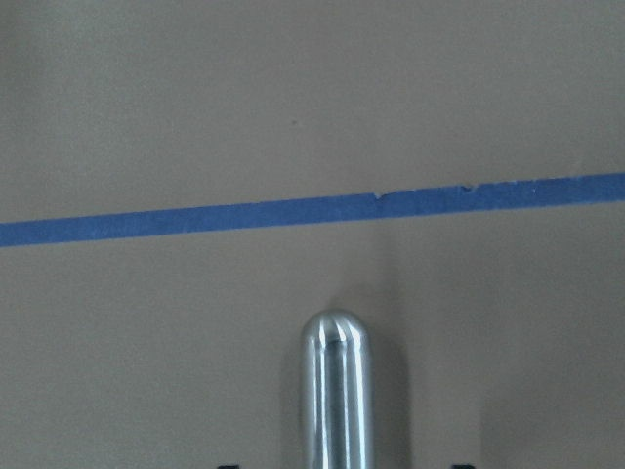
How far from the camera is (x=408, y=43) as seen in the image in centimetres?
16.8

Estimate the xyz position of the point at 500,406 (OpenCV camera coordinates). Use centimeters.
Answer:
(6.6, 6.0, 16.1)

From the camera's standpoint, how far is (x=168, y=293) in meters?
0.179

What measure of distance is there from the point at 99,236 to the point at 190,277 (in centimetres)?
4.2

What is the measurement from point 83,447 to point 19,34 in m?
0.174

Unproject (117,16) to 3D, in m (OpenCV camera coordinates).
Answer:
(-0.080, -0.090, 0.185)

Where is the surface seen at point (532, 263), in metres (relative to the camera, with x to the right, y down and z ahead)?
(0.077, 0.009, 0.160)

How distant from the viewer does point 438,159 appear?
165mm

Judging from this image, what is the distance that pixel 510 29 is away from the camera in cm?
16.3

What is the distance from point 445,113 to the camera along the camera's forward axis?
166mm

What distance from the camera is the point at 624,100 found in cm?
15.7

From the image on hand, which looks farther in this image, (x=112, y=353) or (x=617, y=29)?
(x=112, y=353)

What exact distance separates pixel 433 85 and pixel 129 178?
0.404 ft

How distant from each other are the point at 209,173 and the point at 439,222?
90 mm

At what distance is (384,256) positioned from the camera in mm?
168

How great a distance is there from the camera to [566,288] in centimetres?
15.8

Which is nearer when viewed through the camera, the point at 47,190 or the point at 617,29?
the point at 617,29

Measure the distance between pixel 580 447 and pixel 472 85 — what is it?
0.132m

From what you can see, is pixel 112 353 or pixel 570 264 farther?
pixel 112 353

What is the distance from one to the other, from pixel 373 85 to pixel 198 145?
0.233ft

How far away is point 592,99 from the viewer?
0.520 feet
